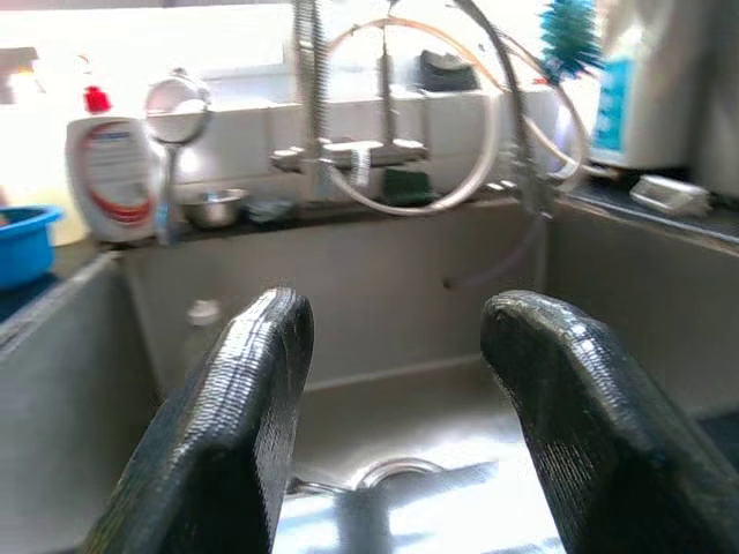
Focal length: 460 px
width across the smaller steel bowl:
63 millimetres
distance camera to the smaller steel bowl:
518 millimetres
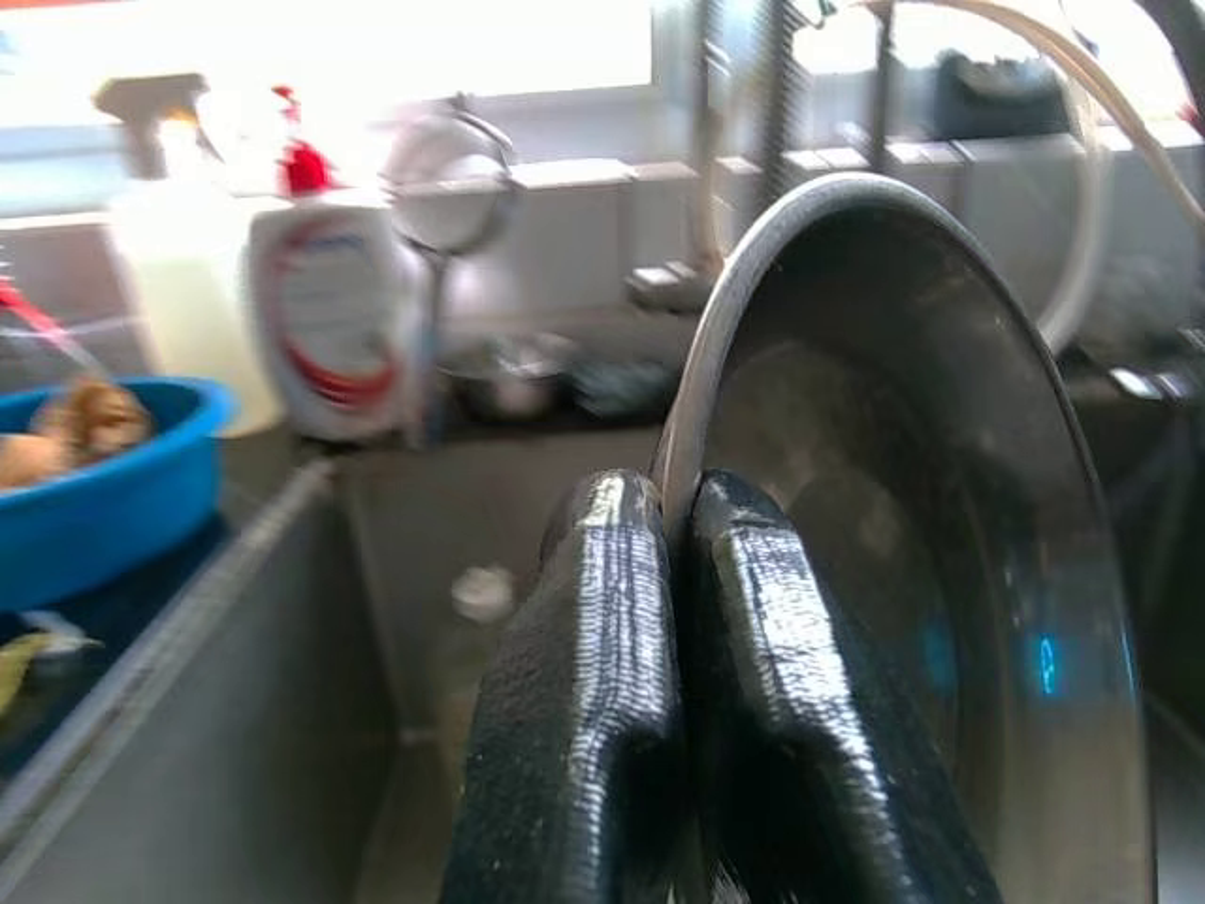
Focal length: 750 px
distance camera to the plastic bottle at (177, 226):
423 millimetres
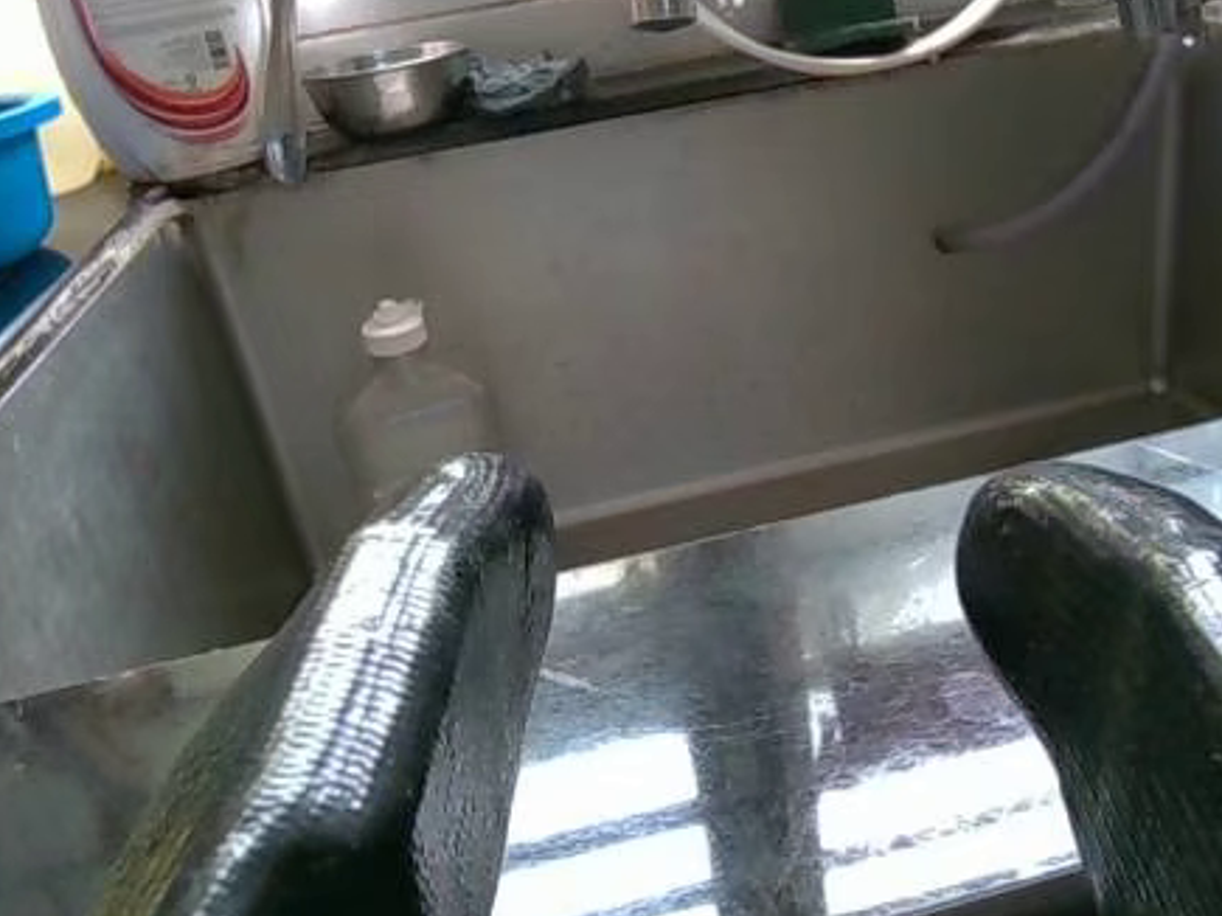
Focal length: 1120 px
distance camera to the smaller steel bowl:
534 millimetres
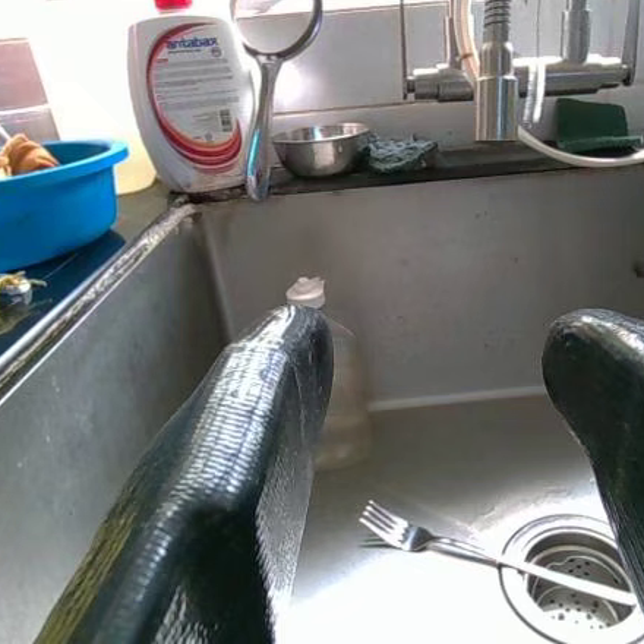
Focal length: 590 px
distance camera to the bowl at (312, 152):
473 millimetres
